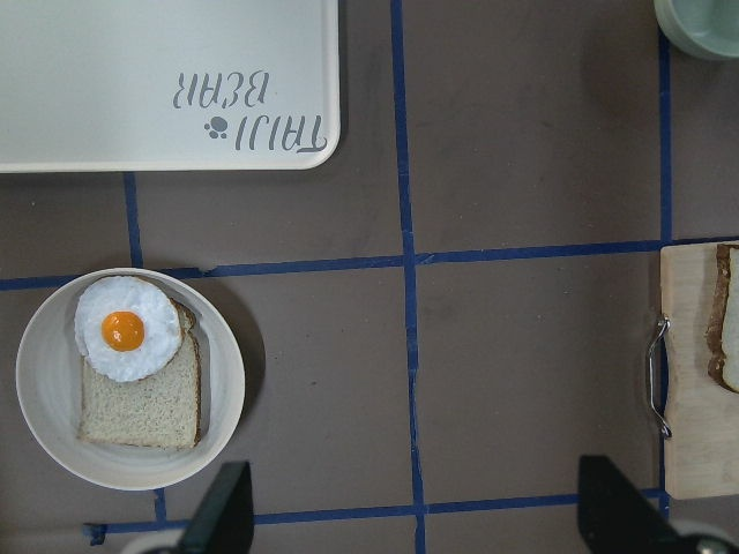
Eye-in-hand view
(1) What's the camera depth reading for pixel (674, 301), in centimetres? Reply in plain English.
Solution: Approximately 48.7 centimetres.
(2) Distance of pixel (470, 405) from camera < 20 centimetres?
Solution: No.
(3) Pixel (452, 249) is how far from the camera, in centimetres? Reply in plain English.
Solution: 49.2 centimetres from the camera.
